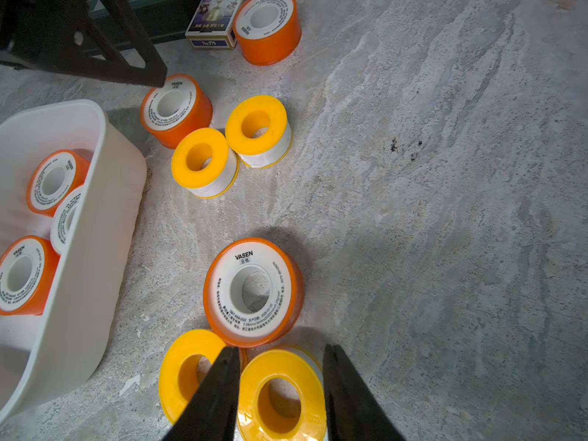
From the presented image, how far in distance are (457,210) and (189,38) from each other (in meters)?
0.318

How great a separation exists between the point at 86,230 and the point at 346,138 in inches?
8.64

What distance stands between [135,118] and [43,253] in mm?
161

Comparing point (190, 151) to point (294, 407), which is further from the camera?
point (190, 151)

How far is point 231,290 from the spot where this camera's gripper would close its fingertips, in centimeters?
8.9

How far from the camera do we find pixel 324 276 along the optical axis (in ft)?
0.613

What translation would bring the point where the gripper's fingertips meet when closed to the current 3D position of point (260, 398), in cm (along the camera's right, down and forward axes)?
(-1.5, 5.4, 6.0)

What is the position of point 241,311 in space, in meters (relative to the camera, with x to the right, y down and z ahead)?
(-0.037, 0.059, 0.171)

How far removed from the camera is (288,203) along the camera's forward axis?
8.25 inches

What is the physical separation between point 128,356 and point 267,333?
131 millimetres

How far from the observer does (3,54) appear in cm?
10.1

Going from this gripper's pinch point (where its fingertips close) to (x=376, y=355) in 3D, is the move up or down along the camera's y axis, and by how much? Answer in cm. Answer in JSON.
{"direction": "down", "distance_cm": 3.2}

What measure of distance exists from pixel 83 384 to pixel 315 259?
21.8cm

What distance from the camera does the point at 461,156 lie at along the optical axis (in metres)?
0.194

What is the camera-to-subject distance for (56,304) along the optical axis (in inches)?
6.20

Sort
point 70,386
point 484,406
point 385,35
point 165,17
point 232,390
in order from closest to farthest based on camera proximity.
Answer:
point 232,390 → point 484,406 → point 70,386 → point 385,35 → point 165,17

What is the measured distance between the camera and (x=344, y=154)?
0.699 feet

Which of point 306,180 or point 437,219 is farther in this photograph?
point 306,180

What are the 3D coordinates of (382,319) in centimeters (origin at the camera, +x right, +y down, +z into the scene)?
(5.8, 6.2, 17.2)

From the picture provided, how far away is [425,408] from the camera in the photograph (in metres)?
0.154

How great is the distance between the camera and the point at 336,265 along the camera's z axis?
188 mm

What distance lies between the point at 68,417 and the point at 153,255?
136 mm

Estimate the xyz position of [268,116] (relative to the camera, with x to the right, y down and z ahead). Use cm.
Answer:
(-2.3, -8.5, 21.6)

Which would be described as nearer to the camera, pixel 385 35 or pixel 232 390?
pixel 232 390

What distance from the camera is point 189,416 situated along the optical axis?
0.062 metres

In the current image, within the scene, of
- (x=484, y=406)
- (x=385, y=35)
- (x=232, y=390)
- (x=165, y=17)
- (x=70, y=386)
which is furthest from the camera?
(x=165, y=17)

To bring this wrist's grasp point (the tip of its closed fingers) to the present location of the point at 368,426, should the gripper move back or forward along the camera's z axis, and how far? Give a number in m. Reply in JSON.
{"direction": "back", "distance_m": 0.032}
